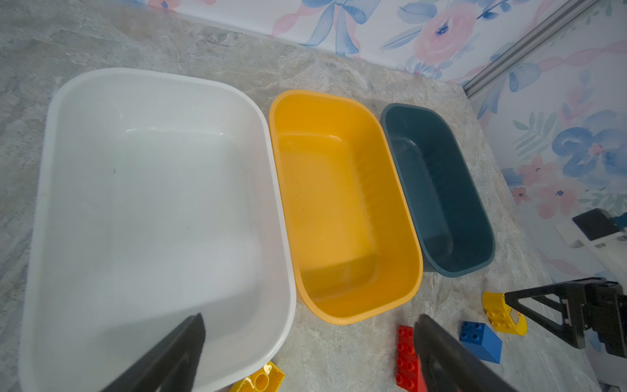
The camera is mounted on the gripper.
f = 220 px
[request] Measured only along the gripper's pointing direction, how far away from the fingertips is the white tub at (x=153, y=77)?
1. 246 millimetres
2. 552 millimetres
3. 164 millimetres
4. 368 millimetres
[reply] 3.
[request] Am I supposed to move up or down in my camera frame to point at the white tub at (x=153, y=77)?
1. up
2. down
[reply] 1.
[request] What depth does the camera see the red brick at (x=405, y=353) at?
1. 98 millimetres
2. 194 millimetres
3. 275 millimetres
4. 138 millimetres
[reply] 3.
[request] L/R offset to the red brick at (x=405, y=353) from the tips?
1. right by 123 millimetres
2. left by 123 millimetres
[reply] 1.
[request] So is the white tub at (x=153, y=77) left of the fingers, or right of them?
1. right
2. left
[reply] 2.
